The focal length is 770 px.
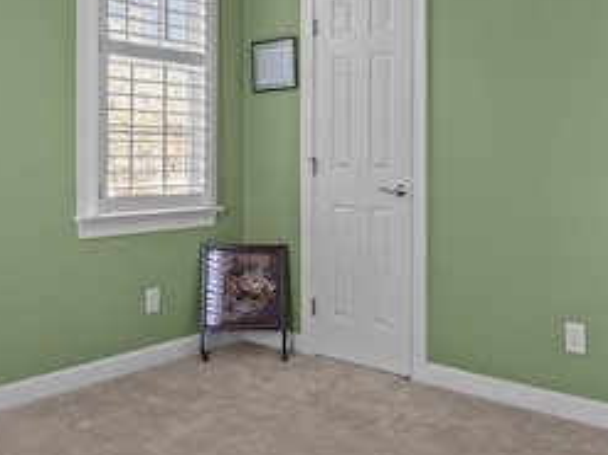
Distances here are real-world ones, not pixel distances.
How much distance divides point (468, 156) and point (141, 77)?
1.63m

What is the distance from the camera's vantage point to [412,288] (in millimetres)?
3718

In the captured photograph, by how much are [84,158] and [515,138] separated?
1.95 m

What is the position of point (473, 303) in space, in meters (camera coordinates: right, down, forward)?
(0.77, 0.33, 3.51)

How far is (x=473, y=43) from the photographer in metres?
3.39

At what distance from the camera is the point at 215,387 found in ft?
12.1

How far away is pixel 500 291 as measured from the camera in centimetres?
342

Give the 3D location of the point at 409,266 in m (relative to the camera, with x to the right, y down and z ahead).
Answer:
(0.51, 0.18, 3.74)

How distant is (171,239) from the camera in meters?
4.02

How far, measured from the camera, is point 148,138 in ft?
12.6

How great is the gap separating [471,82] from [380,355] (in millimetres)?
1434

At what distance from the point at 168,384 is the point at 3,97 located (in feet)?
4.94

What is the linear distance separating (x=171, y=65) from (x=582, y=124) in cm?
202

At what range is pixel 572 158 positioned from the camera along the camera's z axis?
10.3 ft

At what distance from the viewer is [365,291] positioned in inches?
156

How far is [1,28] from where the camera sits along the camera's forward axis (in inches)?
127

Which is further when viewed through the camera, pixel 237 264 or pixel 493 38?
pixel 237 264

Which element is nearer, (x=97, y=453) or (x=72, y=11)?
(x=97, y=453)

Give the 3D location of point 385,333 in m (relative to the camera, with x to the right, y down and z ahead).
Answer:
(0.41, 0.51, 3.90)

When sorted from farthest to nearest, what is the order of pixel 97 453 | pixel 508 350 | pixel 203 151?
pixel 203 151
pixel 508 350
pixel 97 453

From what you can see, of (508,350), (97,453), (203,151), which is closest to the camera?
(97,453)

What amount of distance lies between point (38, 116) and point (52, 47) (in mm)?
319

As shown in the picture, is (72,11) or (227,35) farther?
(227,35)
